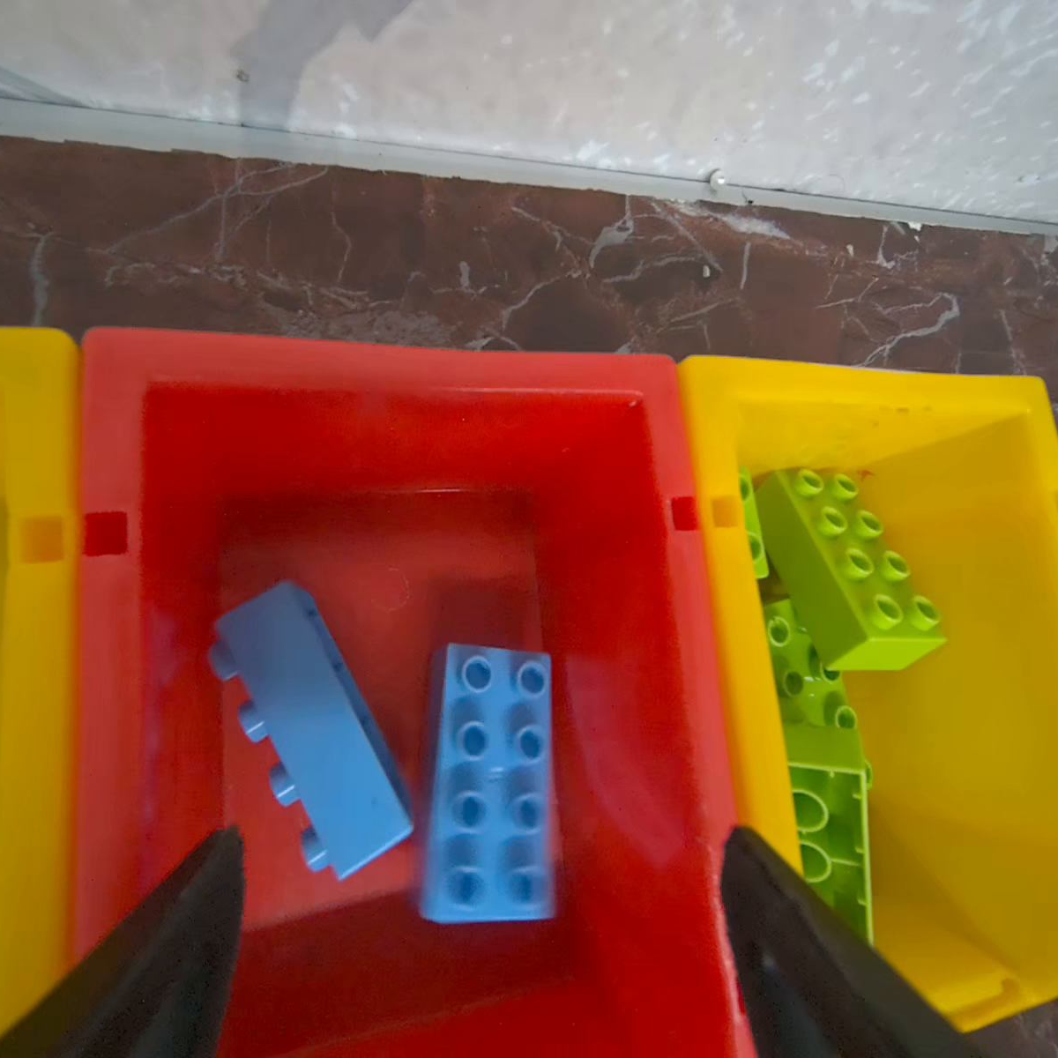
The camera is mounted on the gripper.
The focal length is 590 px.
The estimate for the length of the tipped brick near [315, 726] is 0.065 m.
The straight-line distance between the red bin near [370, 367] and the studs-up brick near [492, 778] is 0.099 m.
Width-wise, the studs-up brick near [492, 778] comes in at 0.031 m.
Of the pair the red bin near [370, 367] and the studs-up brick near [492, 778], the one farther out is the studs-up brick.
